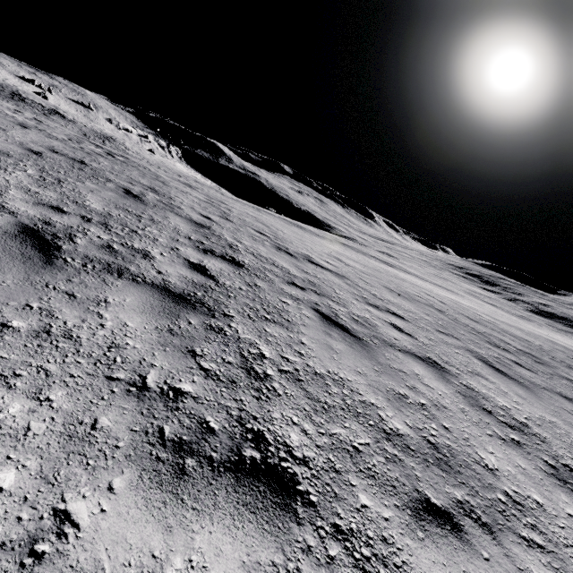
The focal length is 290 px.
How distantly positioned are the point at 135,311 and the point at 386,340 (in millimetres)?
3932

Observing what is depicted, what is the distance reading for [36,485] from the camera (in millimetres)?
1344

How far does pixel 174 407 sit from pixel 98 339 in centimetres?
89

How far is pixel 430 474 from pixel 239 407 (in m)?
1.74

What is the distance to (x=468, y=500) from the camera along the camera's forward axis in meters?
2.36

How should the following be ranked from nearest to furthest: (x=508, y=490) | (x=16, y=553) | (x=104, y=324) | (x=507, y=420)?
(x=16, y=553) → (x=104, y=324) → (x=508, y=490) → (x=507, y=420)

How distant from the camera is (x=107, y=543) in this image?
1.26 metres

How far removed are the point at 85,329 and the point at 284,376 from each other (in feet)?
5.89

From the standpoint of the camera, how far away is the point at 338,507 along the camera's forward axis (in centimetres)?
185

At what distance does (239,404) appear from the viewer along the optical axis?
2307 millimetres

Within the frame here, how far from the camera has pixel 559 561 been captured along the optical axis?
7.04 ft

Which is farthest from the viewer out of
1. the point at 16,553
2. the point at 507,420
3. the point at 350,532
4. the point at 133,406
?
the point at 507,420

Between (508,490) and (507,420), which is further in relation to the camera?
(507,420)

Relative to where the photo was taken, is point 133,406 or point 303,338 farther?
point 303,338

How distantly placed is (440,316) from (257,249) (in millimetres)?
6185

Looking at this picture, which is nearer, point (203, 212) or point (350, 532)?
point (350, 532)

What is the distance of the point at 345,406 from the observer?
111 inches

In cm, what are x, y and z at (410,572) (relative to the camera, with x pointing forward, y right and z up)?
(165, 71, -165)

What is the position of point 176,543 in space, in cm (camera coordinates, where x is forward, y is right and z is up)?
(136, -52, -121)

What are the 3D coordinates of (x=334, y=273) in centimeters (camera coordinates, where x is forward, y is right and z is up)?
(838, 140, 38)

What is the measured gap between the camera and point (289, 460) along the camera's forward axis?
2.02 meters

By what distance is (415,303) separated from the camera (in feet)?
30.5

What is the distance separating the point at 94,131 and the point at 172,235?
63833 mm
